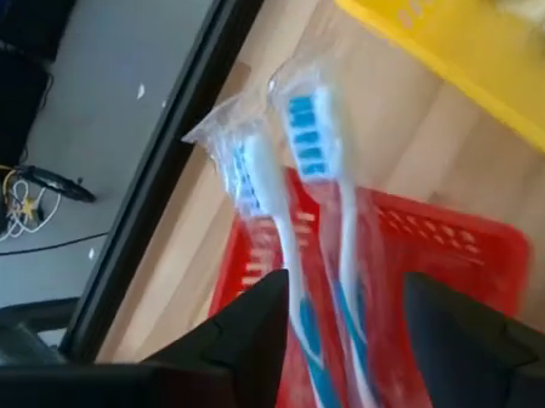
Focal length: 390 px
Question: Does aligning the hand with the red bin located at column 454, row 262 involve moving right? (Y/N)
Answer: Y.

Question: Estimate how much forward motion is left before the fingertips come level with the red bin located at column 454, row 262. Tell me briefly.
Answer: Still 3.5 centimetres.

